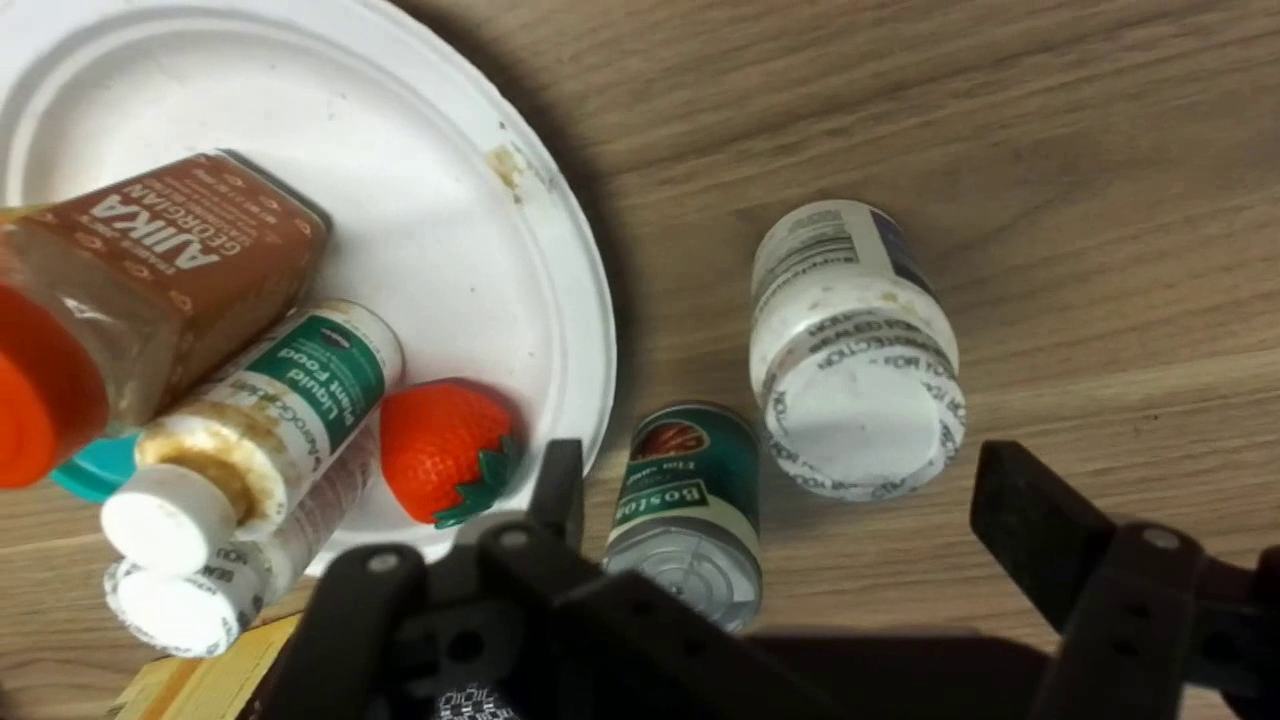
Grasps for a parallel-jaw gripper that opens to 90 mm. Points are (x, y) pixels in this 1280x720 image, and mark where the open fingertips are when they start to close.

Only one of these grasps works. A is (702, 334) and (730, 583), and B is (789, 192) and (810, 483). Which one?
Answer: B

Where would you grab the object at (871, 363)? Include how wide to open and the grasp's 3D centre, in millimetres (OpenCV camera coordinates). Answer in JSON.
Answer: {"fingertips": [[709, 374], [996, 317]], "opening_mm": 66, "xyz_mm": [48, -4, 172]}

